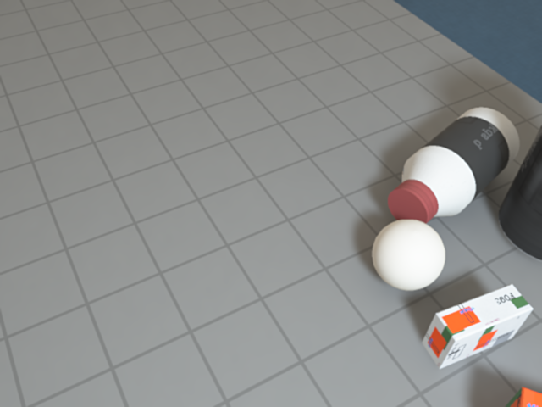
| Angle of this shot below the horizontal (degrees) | 48 deg |
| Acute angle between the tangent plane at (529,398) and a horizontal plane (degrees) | 0 deg |
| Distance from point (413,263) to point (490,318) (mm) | 49 mm |
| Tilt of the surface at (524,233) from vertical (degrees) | 0 deg |
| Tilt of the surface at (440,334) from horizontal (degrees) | 90 deg |
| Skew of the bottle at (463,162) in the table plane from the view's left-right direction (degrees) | 45 deg |
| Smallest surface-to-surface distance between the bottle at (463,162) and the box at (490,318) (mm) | 61 mm |
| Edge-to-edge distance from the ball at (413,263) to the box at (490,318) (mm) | 24 mm |
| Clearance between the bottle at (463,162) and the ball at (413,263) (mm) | 7 mm |
